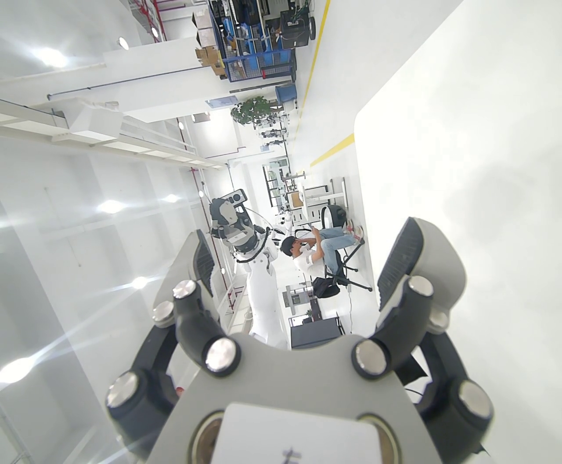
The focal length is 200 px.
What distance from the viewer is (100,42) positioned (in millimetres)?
3833

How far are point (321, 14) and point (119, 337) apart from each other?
21.042ft

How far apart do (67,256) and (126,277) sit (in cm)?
106.4

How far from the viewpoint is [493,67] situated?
0.604 ft

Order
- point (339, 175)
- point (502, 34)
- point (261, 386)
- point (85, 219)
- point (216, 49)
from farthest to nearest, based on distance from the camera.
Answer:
point (216, 49), point (85, 219), point (339, 175), point (502, 34), point (261, 386)

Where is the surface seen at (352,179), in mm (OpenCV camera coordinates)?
(675, -465, 2430)

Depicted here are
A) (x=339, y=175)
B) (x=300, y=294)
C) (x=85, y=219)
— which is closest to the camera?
(x=339, y=175)

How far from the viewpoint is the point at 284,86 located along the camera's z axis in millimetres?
4981

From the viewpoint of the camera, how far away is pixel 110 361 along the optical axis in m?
3.676

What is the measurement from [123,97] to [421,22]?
562.4 cm

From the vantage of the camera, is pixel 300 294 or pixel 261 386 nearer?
pixel 261 386

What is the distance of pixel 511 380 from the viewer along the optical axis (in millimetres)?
224

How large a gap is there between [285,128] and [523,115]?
688.7cm

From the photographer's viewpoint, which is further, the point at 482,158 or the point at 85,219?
the point at 85,219

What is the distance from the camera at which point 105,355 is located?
3.611 metres

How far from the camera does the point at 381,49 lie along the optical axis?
143.8 cm

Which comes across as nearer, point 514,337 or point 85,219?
point 514,337

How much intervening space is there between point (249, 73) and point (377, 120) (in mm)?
5383

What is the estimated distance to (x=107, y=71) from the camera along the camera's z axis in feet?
12.890

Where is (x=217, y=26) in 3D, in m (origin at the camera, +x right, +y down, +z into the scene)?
(-1.631, -3.833, 3.939)

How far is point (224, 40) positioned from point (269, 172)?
347.2 cm

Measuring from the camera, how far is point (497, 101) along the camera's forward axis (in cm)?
18.7

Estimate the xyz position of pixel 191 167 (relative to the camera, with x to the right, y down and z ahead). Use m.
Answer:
(-3.563, -1.666, 6.518)
